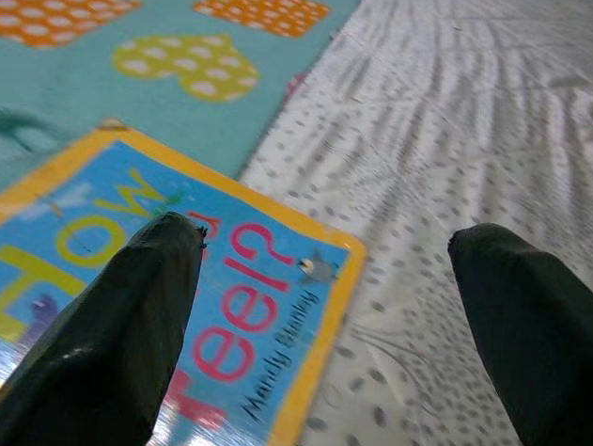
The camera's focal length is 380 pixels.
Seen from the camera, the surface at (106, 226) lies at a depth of 19.5 cm.
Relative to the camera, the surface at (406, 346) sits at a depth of 19.8 cm.
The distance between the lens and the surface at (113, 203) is 20.5 cm.
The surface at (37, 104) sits 26.1 cm from the camera.
